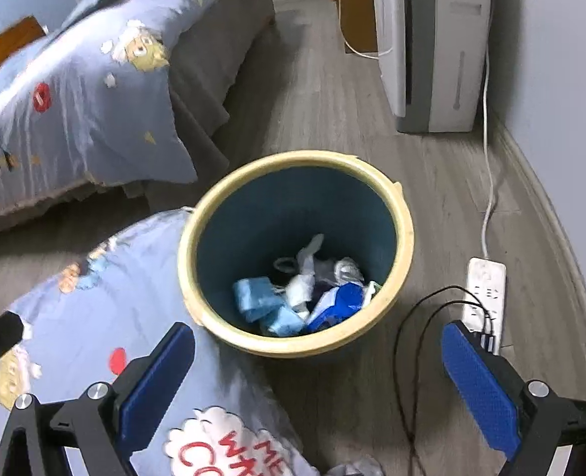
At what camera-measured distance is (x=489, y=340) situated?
35.0 centimetres

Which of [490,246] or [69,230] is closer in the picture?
[490,246]

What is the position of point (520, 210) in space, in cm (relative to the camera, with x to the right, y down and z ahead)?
(51.9, -6.6, 56.2)

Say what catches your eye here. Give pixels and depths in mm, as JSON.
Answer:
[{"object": "blue cartoon-print pillow", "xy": [132, 294], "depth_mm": 355}]

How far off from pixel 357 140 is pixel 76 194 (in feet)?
2.638

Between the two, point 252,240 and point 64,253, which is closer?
point 252,240

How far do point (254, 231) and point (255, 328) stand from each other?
0.145 metres

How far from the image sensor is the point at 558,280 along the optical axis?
0.434 metres

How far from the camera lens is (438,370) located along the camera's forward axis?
0.431 meters

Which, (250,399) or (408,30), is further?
(408,30)

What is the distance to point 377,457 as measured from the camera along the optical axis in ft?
1.227

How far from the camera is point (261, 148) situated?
0.862 meters

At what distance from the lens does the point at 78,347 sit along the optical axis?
0.336 metres

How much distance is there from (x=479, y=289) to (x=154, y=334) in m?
0.511

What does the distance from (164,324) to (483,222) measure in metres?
0.627

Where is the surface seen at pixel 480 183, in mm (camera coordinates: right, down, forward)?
(450, -136, 635)

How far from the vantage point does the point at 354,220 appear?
0.429 meters

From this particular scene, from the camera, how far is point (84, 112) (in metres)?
0.479
